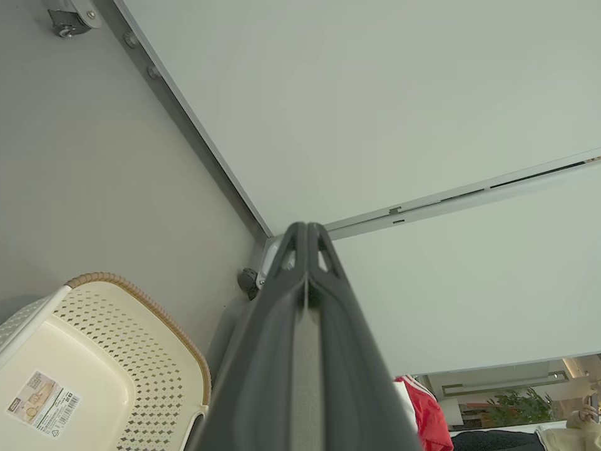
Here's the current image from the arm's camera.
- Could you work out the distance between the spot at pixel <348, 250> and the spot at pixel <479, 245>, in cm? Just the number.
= 42
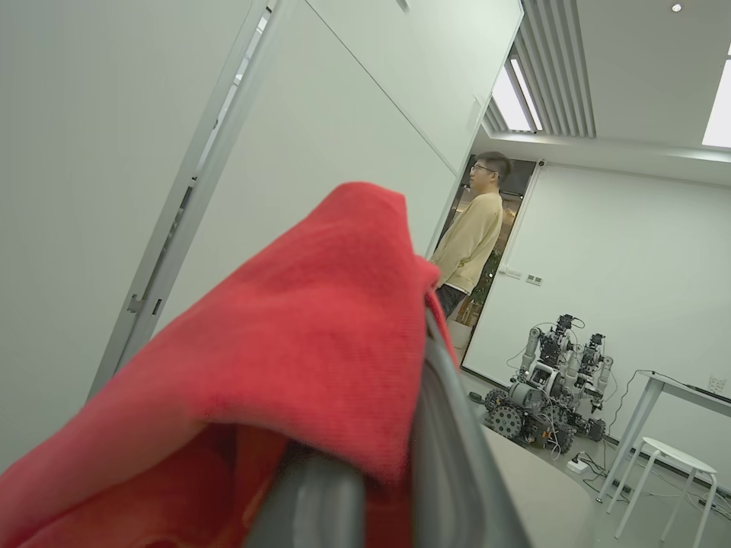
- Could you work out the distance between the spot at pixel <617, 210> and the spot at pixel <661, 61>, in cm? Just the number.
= 178
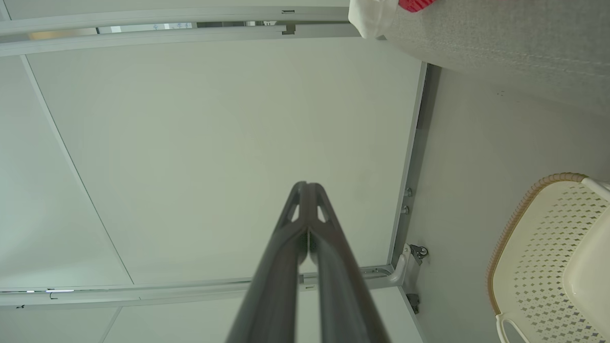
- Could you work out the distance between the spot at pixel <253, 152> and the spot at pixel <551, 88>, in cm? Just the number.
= 78
